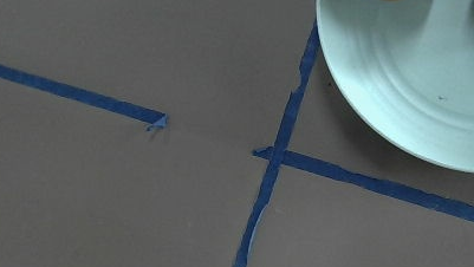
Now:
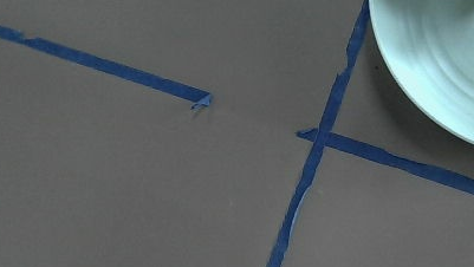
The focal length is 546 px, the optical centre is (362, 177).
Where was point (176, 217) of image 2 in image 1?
[135, 240]
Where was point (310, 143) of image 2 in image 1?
[266, 161]
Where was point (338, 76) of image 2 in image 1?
[292, 93]
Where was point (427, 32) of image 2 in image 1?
[377, 49]
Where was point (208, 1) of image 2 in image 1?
[162, 22]
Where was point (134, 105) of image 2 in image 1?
[90, 128]
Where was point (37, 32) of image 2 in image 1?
out of view
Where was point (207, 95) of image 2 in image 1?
[163, 116]
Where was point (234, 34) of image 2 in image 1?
[188, 55]
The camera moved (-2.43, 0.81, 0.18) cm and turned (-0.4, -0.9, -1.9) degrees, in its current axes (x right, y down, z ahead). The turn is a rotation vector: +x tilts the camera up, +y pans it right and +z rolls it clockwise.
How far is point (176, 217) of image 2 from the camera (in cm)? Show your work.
In image 1: (135, 240)
Lens distortion: small
Without the rotation = (135, 240) rotated by (0.4, 0.9, 1.9) degrees = (143, 228)
Disparity in x = 143 − 176 = -33 px
Pixels from centre = 143 − 362 = -219 px
Depth = (focal length × move right − pixels from centre × move ahead) ÷ disparity = (546 × (-2.43) − (-219) × 0.18) ÷ (-33) = (-1326.78 − (-39.42)) ÷ (-33) = -1287.36 ÷ (-33) = 39.0 cm
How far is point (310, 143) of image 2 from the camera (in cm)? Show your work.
In image 1: (266, 161)
Lens distortion: small
Without the rotation = (266, 161) rotated by (0.4, 0.9, 1.9) degrees = (275, 154)
Disparity in x = 275 − 310 = -35 px
Pixels from centre = 275 − 362 = -87 px
Depth = (focal length × move right − pixels from centre × move ahead) ÷ disparity = (546 × (-2.43) − (-87) × 0.18) ÷ (-35) = (-1326.78 − (-15.66)) ÷ (-35) = -1311.12 ÷ (-35) = 37.5 cm
